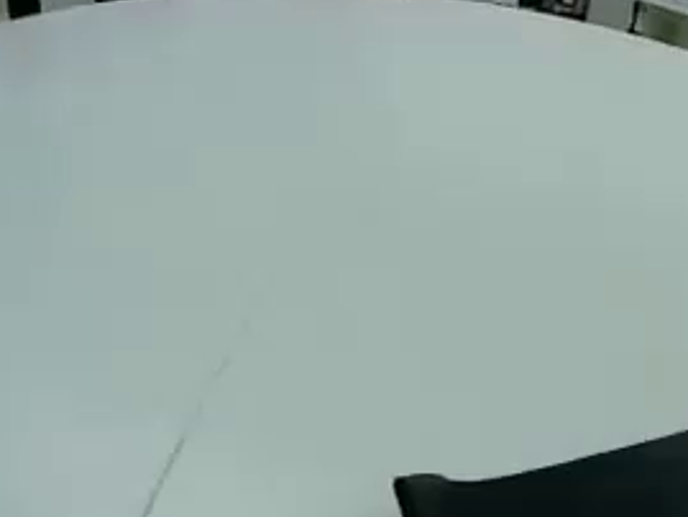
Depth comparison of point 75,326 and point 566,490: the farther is point 75,326.
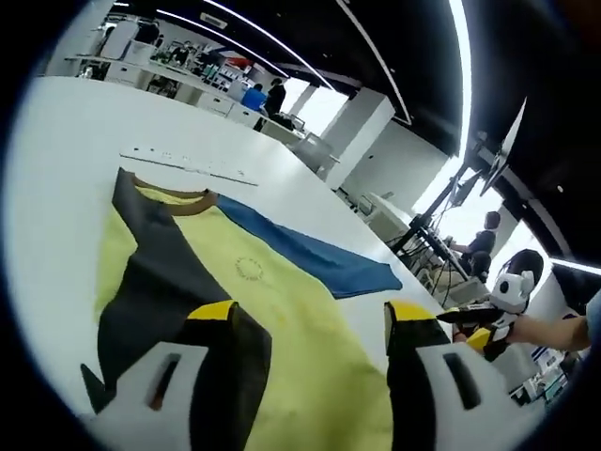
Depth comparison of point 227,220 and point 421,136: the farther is point 421,136.
